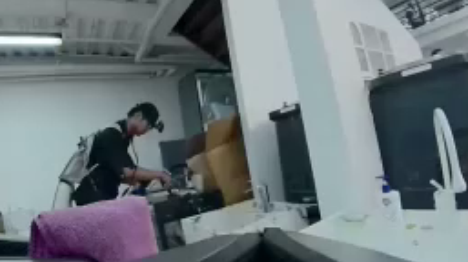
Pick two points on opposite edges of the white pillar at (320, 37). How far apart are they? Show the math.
True size ≈ 28.4 cm
Opposite edges: (289, 44), (348, 32)
Size in the image = √((348 - 289)² + (44 - 32)²) = 60 px
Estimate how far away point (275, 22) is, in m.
2.362
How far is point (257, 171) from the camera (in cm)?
194.9
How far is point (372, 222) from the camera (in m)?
0.873
